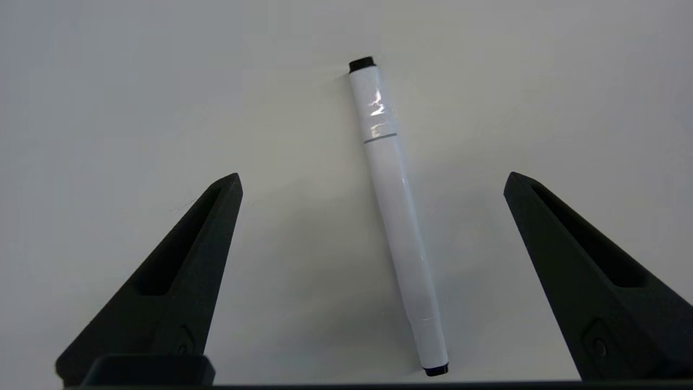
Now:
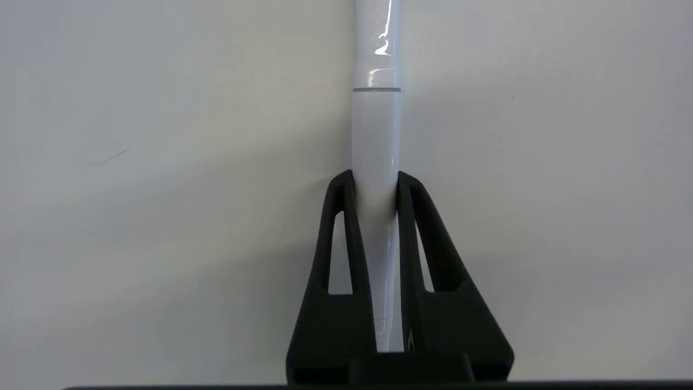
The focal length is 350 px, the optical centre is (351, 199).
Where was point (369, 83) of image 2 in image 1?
[373, 135]
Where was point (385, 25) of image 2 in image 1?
[376, 94]
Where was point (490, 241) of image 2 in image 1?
[476, 243]
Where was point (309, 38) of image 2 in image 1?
[326, 106]
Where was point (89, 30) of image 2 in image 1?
[173, 114]
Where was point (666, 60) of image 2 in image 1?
[582, 99]
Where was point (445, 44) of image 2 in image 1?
[423, 102]
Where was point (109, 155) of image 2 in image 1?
[183, 201]
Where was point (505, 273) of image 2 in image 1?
[492, 269]
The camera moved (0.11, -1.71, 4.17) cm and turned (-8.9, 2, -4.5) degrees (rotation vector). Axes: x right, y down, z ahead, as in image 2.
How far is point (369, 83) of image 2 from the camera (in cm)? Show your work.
Match in image 1: (373, 135)
Lens distortion: small
With the camera's turn undone = (373, 135) rotated by (8.9, -2, 4.5) degrees = (369, 78)
Parallax in y = 78 - 83 = -5 px, too small to triangulate
Estimated depth ≈ 11.5 cm
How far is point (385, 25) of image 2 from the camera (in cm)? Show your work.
Match in image 1: (376, 94)
Lens distortion: small
With the camera's turn undone = (376, 94) rotated by (8.9, -2, 4.5) degrees = (376, 34)
Parallax in x = 376 - 385 = -9 px, too small to triangulate
Estimated depth ≈ 11.6 cm
